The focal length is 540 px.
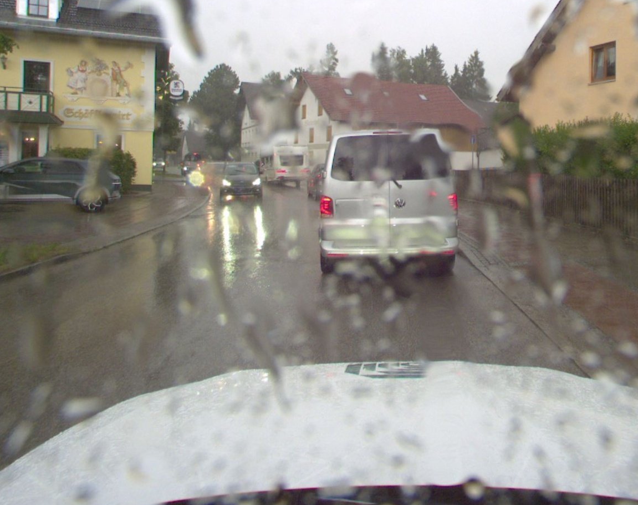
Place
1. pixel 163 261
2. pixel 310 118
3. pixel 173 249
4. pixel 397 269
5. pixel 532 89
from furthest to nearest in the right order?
pixel 310 118 → pixel 532 89 → pixel 173 249 → pixel 163 261 → pixel 397 269

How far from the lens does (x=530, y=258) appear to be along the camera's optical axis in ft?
25.4

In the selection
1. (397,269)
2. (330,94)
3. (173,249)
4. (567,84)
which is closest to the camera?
(397,269)

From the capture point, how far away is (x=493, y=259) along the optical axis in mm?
6476

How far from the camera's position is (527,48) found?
57.9ft

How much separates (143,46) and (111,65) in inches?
61.6

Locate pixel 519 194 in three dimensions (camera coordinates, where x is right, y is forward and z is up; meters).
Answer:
(5.36, 13.72, 1.48)

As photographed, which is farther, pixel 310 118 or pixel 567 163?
pixel 310 118

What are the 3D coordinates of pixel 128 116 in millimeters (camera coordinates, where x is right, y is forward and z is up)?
(-8299, 24324, 5979)

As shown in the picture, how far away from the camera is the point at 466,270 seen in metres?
6.66

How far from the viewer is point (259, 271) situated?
7.86 m

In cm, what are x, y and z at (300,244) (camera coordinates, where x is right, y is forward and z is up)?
(-19, 678, 12)

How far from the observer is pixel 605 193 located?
9.64 m

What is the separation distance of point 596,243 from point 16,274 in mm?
8966

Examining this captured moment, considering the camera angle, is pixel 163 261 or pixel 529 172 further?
pixel 529 172

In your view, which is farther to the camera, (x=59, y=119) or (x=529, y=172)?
(x=59, y=119)

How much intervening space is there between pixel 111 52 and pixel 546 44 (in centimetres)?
1825

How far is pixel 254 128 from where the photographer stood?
233 feet

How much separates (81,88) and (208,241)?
16.1m

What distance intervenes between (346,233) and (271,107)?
214 feet

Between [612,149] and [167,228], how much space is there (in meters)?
10.5

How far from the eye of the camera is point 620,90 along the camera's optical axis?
1475 centimetres

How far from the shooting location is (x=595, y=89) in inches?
615
